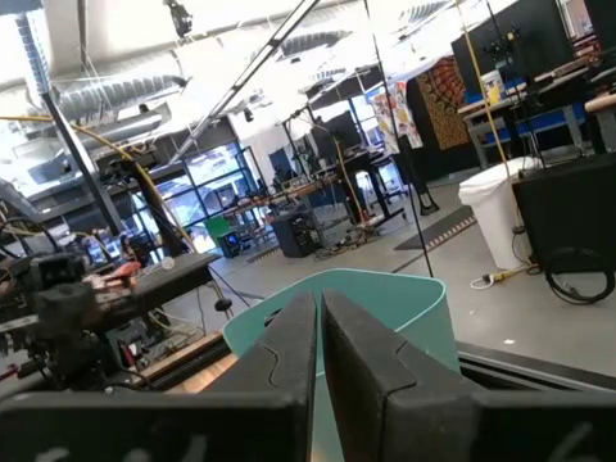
the basket at (389, 302) sideways distance from gripper	11.4 cm right.
the basket at (389, 302) offset from the jaw tips along pointing direction	32.8 cm.
